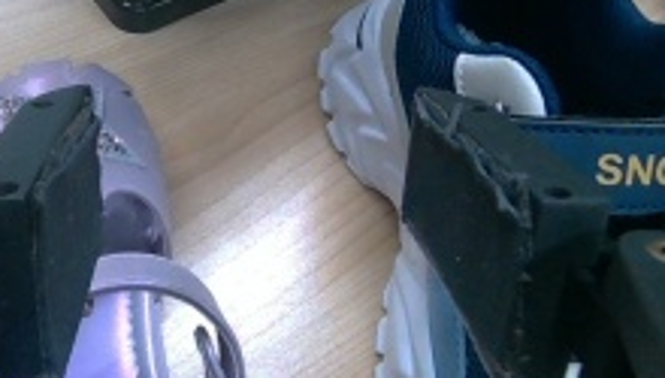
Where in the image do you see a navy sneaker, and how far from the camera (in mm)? (551,13), 222 millimetres
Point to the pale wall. No pale wall in this image.
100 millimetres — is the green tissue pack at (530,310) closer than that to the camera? Not in this picture.
